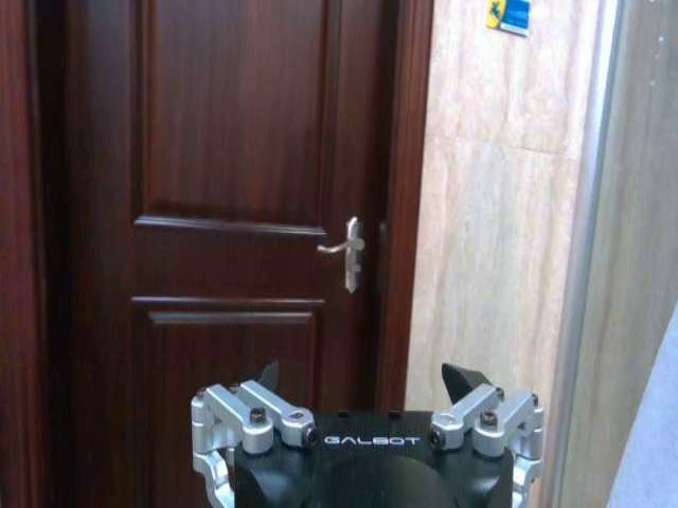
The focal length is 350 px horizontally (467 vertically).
What depth would a depth sensor at the camera report for point (x=274, y=277)?
A) 0.51 meters
B) 0.85 meters
B

Can you tell how far point (x=621, y=256) is from the camera?
A) 0.55 meters
B) 0.86 meters
C) 1.35 meters
B

Next: point (x=372, y=427) or point (x=226, y=144), which is closer to the camera?
A) point (x=226, y=144)
B) point (x=372, y=427)
B

How far does point (x=621, y=256) sit from point (x=372, y=427)?
A) 3.04 meters
B) 1.00 meters
C) 0.57 meters
D) 1.74 meters
B

depth of point (x=204, y=118)
A) 1.55 meters
B) 0.77 meters
B

How far is point (x=386, y=252) from where the picture was taken?
A) 1.79 meters
B) 0.82 meters
C) 3.89 meters
B

distance from camera to point (x=176, y=365)?
A) 0.57 meters
B) 0.81 meters
B

